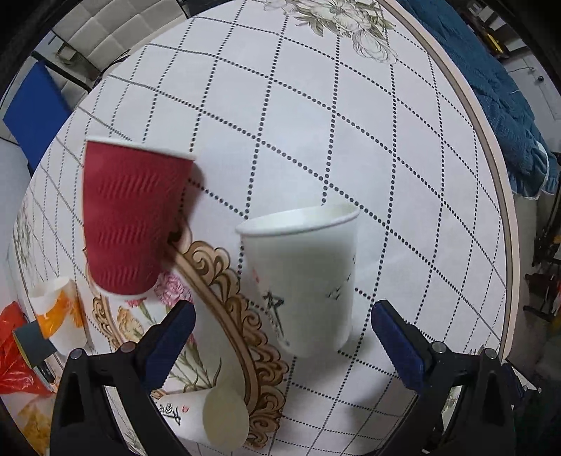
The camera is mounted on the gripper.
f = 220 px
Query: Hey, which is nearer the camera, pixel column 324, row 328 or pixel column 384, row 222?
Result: pixel column 324, row 328
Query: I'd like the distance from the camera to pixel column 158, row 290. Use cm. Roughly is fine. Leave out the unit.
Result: 18
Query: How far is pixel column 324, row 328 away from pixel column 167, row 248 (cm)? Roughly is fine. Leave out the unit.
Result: 15
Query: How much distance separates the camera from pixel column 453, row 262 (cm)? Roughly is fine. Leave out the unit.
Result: 17
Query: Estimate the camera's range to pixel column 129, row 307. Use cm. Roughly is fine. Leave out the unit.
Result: 18
